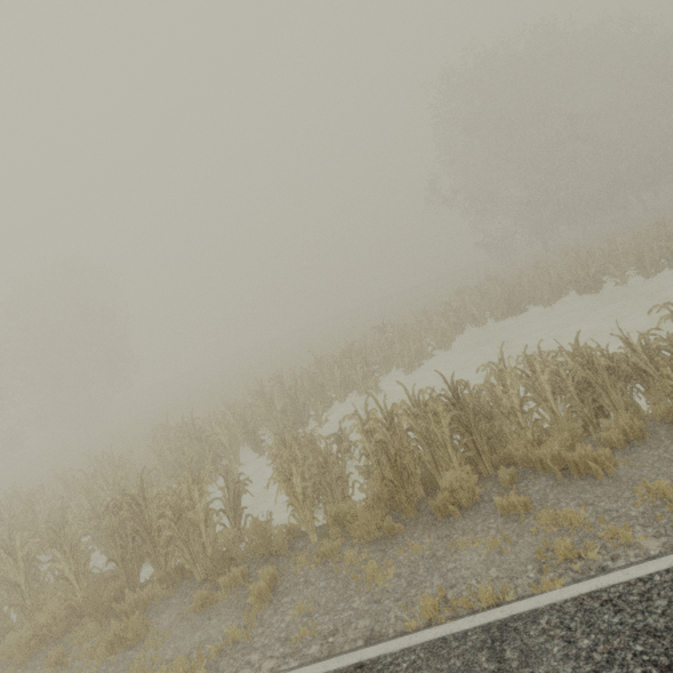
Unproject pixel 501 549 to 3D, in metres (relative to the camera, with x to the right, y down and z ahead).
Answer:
(2.13, 2.75, 5.89)

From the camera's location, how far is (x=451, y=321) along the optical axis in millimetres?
19979

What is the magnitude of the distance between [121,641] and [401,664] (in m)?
4.88

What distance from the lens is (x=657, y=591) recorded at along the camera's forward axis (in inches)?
174

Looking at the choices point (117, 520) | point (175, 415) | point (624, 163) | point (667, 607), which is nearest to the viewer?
point (667, 607)

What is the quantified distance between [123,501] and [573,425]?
8.90 m

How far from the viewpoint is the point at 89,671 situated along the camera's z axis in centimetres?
645

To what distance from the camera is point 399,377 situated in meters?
18.7

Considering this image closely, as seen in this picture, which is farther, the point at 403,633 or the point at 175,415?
the point at 175,415

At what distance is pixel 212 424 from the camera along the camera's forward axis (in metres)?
15.0

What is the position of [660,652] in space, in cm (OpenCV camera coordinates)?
(266, 259, 387)

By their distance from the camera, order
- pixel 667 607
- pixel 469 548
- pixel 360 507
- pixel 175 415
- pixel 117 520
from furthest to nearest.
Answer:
pixel 175 415
pixel 117 520
pixel 360 507
pixel 469 548
pixel 667 607

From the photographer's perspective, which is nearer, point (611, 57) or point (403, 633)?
point (403, 633)

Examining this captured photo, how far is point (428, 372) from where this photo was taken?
18.2 m

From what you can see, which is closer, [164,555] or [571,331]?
[164,555]

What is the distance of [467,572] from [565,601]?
1.33 meters

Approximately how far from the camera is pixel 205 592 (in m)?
7.10

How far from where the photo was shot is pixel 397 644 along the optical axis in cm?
492

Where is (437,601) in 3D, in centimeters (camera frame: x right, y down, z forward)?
(119, 313, 540)

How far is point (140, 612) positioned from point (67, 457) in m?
22.8
